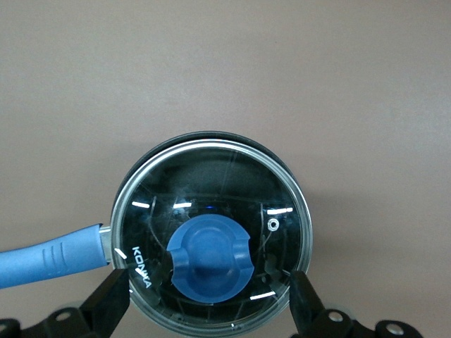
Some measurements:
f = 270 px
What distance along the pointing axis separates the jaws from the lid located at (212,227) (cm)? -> 3.1
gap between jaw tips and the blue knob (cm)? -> 3.0
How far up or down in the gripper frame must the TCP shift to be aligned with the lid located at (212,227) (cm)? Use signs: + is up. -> +2.1
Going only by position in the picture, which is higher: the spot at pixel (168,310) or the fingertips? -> the fingertips
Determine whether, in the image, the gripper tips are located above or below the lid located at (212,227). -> below
